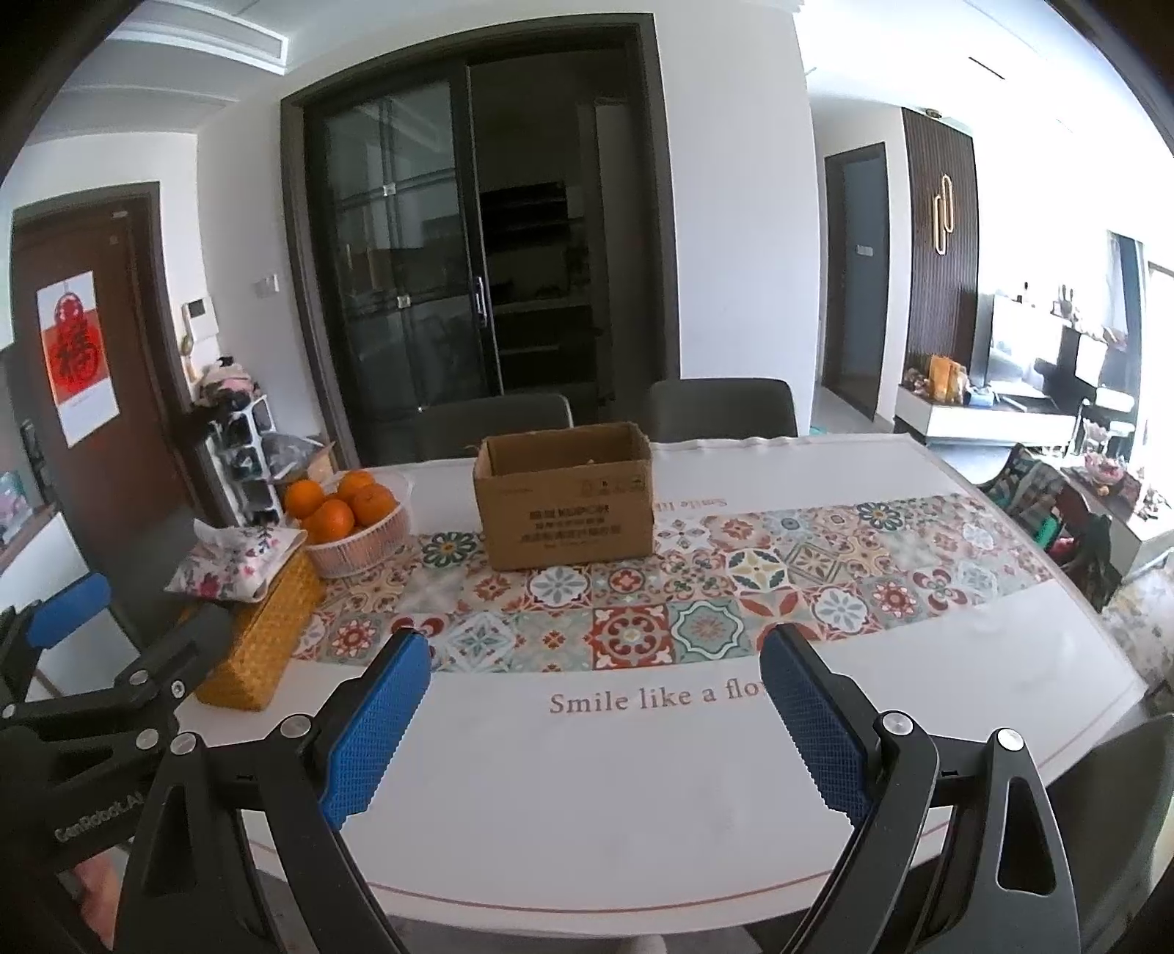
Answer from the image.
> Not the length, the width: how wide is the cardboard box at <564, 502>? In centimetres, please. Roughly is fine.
23 cm
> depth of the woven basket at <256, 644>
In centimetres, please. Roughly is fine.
42 cm
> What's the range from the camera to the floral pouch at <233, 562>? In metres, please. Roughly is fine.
0.45 m
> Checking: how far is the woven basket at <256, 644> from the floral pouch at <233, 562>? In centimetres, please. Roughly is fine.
11 cm
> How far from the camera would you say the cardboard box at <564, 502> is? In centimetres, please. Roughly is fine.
58 cm
